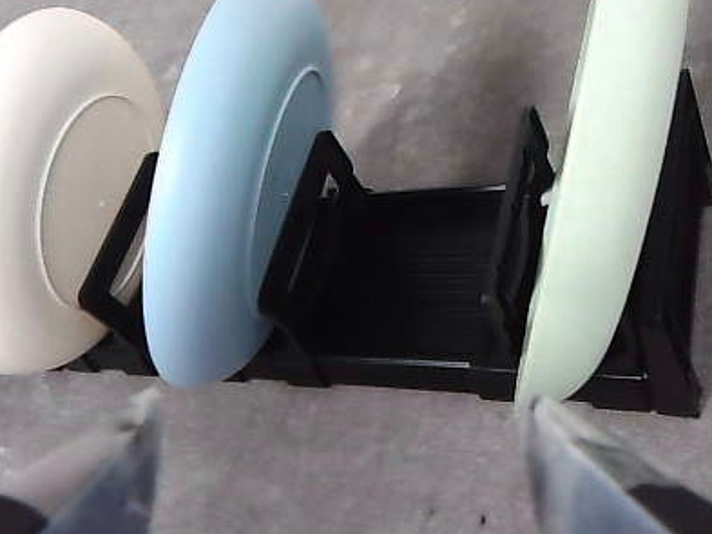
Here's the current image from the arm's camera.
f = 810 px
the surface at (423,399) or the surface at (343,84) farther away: the surface at (343,84)
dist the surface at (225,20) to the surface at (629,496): 253 mm
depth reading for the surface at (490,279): 324 mm
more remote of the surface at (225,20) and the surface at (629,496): the surface at (225,20)
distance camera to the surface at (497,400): 376 mm
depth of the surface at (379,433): 395 mm
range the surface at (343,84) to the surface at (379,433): 266 mm
